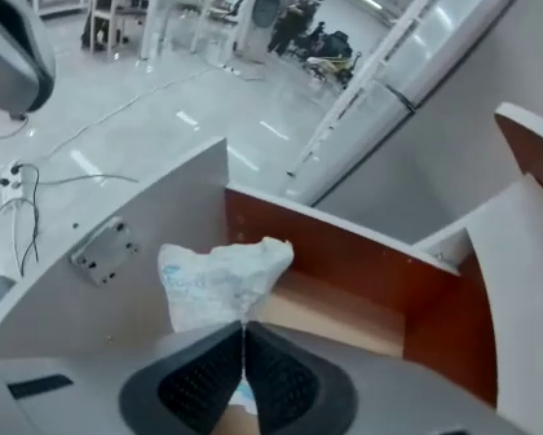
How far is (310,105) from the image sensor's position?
7.315ft

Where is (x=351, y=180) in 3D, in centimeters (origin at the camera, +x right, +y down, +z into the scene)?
(22.0, -10.2, 52.5)

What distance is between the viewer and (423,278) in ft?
0.61

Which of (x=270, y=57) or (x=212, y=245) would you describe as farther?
(x=270, y=57)

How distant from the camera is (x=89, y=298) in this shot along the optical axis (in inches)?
3.54

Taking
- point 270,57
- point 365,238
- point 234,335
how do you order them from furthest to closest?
point 270,57, point 365,238, point 234,335

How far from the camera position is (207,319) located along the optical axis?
0.385ft

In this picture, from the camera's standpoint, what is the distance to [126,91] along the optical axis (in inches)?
41.44

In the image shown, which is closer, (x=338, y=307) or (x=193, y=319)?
(x=193, y=319)

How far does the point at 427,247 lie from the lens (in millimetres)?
180

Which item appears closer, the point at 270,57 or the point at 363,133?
the point at 363,133

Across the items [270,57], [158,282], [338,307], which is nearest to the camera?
[158,282]

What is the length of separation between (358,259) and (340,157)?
1.155 feet

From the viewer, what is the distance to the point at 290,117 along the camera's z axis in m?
1.77

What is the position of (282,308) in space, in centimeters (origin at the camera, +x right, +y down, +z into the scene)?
(1.5, 10.9, 22.2)

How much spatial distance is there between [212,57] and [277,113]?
1.25 metres

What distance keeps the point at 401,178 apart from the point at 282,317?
46.6cm

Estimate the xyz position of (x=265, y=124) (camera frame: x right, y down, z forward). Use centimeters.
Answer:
(-3.6, -73.9, 148.8)

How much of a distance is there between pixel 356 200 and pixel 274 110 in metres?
1.50

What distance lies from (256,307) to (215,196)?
0.14m

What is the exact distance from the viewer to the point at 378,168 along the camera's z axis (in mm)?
474

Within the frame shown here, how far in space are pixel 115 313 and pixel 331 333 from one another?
222mm

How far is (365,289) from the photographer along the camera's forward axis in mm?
232
